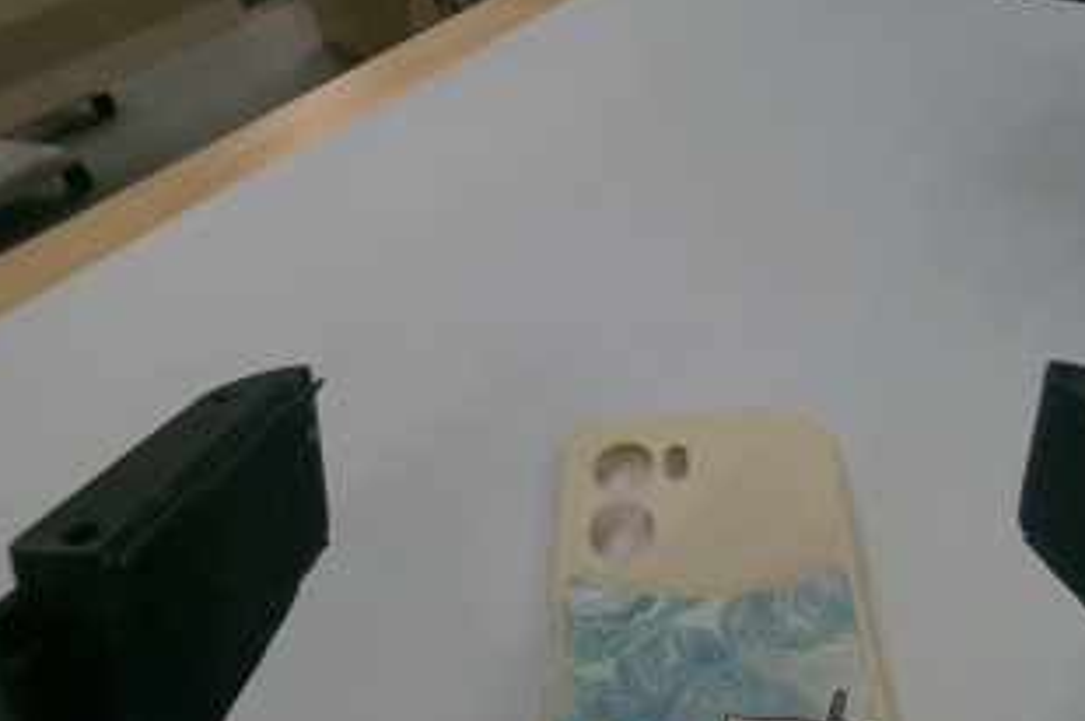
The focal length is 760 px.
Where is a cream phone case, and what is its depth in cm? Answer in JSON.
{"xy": [719, 670], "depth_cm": 17.8}
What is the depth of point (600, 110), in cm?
38.5
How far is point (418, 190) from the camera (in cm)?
35.8
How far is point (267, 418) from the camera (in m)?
0.077
